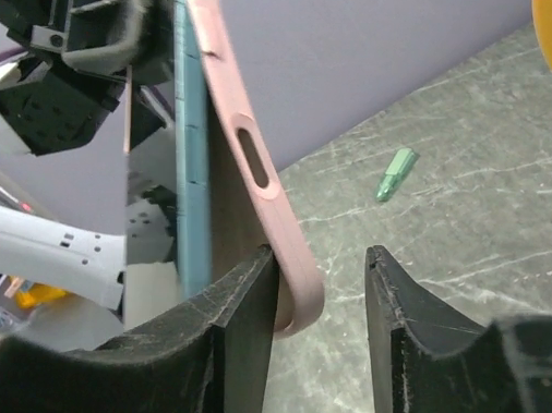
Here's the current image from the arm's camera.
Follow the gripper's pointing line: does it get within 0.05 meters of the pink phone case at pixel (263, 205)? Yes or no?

yes

